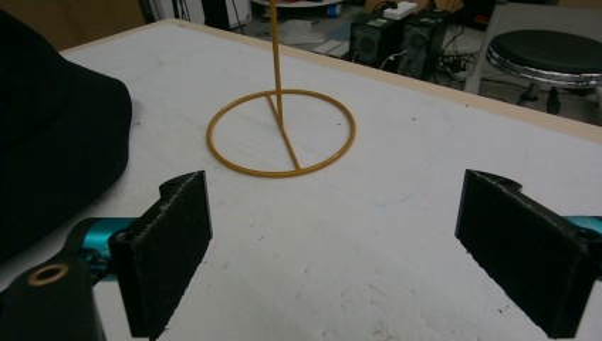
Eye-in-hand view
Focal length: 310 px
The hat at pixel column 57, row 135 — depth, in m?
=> Its depth is about 0.246m.
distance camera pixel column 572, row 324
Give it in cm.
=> The depth is 6.4cm.
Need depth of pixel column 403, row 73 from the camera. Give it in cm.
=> Its depth is about 160.6cm.
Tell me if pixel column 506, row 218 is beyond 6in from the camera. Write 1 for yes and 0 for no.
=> 0
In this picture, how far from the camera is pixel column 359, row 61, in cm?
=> Approximately 152.9cm.
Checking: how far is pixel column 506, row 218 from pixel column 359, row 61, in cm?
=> Just about 157.3cm.
